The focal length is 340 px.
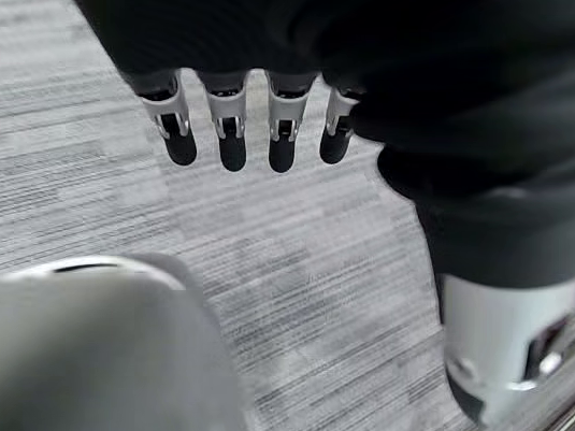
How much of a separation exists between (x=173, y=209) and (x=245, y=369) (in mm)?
335

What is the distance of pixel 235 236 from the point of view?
2.221 ft

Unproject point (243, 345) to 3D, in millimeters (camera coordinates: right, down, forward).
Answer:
(-85, 249, 625)

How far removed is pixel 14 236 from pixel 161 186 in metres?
0.25

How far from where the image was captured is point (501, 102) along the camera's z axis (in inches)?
1.57

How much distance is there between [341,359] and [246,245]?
0.31 metres

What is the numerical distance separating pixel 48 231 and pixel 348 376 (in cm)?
62.8

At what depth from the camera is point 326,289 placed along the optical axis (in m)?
0.72

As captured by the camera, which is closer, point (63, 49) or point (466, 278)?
point (466, 278)

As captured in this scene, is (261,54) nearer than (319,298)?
Yes

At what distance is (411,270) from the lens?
0.81m

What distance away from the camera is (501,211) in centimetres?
4.4

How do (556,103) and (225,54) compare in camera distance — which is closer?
(556,103)

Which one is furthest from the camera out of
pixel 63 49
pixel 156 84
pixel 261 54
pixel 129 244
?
pixel 63 49

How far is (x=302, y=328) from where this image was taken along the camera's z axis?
675 millimetres

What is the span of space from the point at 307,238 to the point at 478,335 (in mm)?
669

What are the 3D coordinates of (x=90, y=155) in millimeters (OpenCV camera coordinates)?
(-364, -110, 627)

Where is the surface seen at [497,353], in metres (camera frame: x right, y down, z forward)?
(0.044, 0.029, 0.071)

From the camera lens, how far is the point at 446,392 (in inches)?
29.78

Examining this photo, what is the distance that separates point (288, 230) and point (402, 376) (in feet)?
1.34

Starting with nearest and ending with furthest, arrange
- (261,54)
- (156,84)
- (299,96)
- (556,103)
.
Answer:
(556,103) → (261,54) → (156,84) → (299,96)

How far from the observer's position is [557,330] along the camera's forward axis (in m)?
0.07

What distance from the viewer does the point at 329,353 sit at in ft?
2.23
